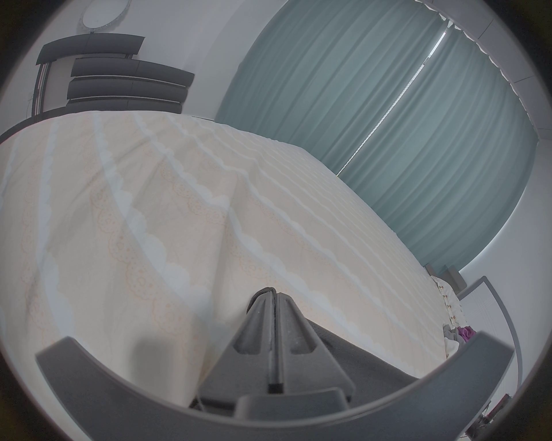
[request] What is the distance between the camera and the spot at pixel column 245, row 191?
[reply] ~19.7 centimetres.
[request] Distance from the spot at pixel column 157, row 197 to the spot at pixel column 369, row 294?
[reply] ~29.1 centimetres.
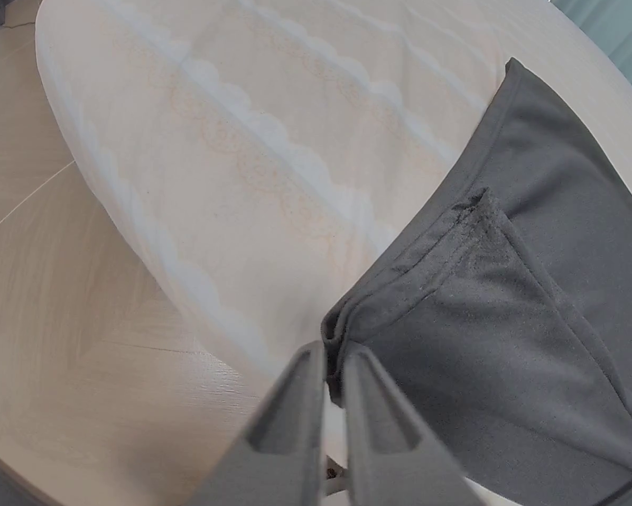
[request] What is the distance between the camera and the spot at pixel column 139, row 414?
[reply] ~43.1 centimetres.
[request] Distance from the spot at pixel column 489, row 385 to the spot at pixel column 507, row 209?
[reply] ~10.1 centimetres.
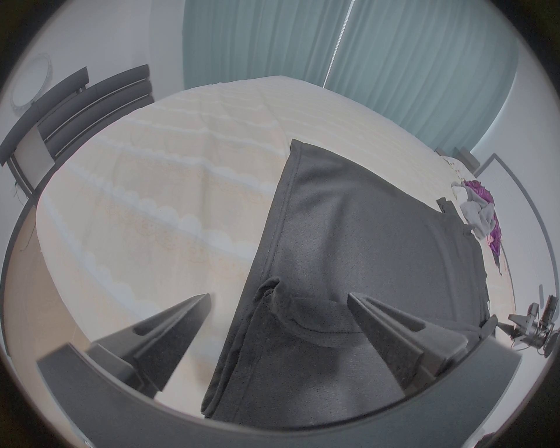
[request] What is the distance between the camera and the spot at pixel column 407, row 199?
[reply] ~21.2 centimetres.
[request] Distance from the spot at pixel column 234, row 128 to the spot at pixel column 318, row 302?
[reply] ~27.2 centimetres.
